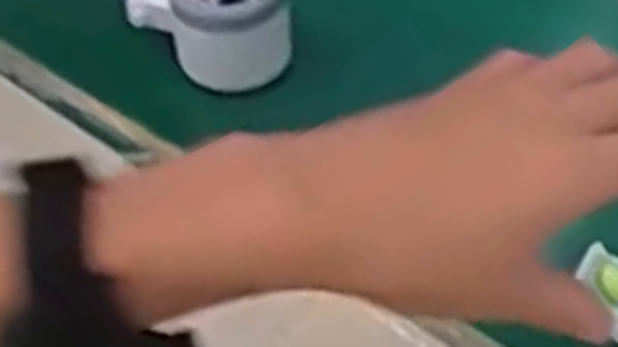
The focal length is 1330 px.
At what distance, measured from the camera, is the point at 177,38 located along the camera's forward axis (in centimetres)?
67.7

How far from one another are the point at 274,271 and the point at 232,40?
29.8 centimetres

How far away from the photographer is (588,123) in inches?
16.02

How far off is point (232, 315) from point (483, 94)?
0.185m

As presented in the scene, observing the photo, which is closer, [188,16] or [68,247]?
[68,247]

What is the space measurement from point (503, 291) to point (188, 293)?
0.302 ft

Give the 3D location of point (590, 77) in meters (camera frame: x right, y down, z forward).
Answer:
(0.089, -0.030, 0.417)

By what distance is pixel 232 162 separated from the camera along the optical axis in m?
0.380

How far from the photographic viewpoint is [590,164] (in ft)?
1.299

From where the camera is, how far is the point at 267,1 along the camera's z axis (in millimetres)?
655

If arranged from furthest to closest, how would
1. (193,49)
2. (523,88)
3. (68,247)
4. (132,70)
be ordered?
(132,70), (193,49), (523,88), (68,247)

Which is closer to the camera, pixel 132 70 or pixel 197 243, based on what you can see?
pixel 197 243

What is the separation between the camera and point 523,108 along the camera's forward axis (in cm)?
40.7

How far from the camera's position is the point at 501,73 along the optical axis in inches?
16.72

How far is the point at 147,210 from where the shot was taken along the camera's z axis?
1.209 ft

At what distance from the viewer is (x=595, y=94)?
1.352 ft

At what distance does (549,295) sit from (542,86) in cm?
6.6

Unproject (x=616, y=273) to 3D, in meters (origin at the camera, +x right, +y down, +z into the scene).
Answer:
(0.132, 0.043, 0.568)

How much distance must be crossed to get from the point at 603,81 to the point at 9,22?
0.496m

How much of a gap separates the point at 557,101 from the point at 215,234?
11.7 cm

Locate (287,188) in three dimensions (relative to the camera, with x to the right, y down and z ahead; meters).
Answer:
(-0.006, 0.004, 0.373)

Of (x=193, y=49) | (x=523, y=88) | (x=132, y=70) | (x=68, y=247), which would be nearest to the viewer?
(x=68, y=247)

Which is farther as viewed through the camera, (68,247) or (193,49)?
(193,49)
